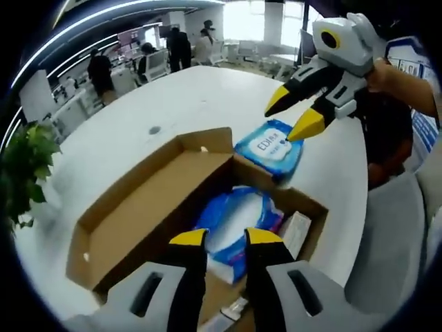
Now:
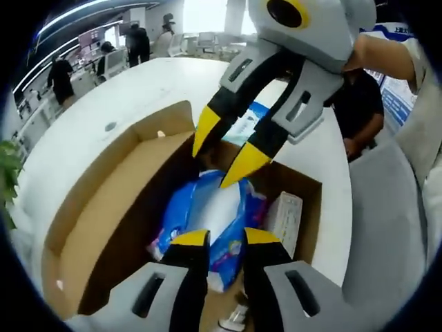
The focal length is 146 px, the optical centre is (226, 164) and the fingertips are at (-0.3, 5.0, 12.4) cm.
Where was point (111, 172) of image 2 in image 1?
[154, 173]
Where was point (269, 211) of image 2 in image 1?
[283, 226]
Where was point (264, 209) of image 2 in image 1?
[280, 223]
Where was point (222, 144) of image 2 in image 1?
[255, 165]
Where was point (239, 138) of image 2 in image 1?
[269, 160]
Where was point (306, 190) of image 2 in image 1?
[315, 213]
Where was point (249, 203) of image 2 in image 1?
[268, 217]
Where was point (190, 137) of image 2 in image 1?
[229, 158]
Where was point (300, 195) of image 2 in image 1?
[310, 216]
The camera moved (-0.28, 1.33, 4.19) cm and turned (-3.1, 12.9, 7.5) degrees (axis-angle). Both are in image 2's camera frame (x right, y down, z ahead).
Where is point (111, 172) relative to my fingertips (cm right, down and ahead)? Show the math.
Same point in image 1: (154, 173)
Lens distortion: too large to triangulate
Estimated depth ≈ 19.0 cm
Right of the camera ≈ -19.4 cm
Down from the camera ≈ 1.3 cm
Offset = (right, down, depth) - fingertips = (-19.4, 1.3, 19.0) - (-0.3, 5.0, 12.4) = (-19.1, -3.7, 6.6) cm
Between the fingers? no
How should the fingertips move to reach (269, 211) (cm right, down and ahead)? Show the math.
Same point in image 1: (283, 226)
Lens distortion: too large to triangulate
Estimated depth ≈ 15.6 cm
Right of the camera ≈ 4.9 cm
Down from the camera ≈ 5.4 cm
Offset = (right, down, depth) - fingertips = (4.9, 5.4, 15.6) - (-0.3, 5.0, 12.4) = (5.2, 0.4, 3.2) cm
Between the fingers? no
